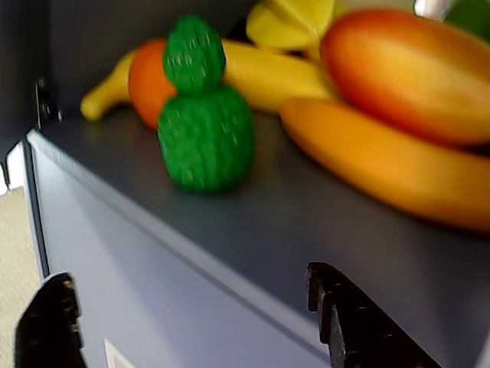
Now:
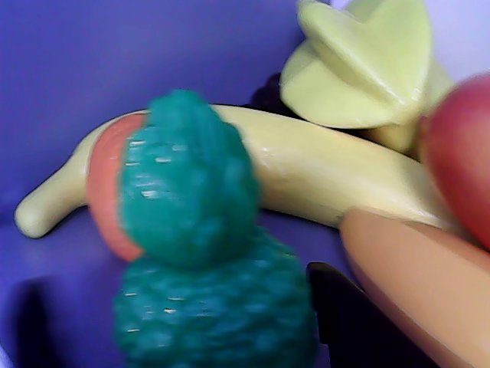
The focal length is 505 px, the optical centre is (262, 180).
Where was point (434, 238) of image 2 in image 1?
[322, 102]
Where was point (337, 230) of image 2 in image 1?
[278, 116]
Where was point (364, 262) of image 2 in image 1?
[287, 119]
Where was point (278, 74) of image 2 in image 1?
[244, 19]
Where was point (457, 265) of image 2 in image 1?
[330, 112]
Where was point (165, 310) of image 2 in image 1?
[185, 115]
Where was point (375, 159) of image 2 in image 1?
[300, 68]
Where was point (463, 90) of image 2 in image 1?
[336, 21]
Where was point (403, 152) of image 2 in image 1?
[319, 64]
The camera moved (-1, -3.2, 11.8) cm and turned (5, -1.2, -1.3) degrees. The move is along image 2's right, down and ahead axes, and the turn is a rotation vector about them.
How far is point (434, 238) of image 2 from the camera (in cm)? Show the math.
In image 1: (322, 102)
Lens distortion: small
Without the rotation = (322, 102) rotated by (-5, 1.2, 1.3) degrees = (333, 148)
Parallax in x = 333 − 434 = -101 px
Pixels from centre = 333 − 262 = 71 px
Depth = (focal length × move right − pixels from centre × move ahead) / parallax = (505 × (-1) − 71 × 11.8) / (-101) = (-505 − 837.8) / (-101) = -1342.8 / (-101) = 13.3 cm
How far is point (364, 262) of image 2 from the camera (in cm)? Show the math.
In image 1: (287, 119)
Lens distortion: small
Without the rotation = (287, 119) rotated by (-5, 1.2, 1.3) degrees = (298, 164)
Parallax in y = 164 − 262 = -98 px
Pixels from centre = 164 − 180 = -16 px
Depth = (focal length × move down − pixels from centre × move ahead) / parallax = (505 × (-3.2) − (-16) × 11.8) / (-98) = (-1616 − (-188.8)) / (-98) = -1427.2 / (-98) = 14.6 cm
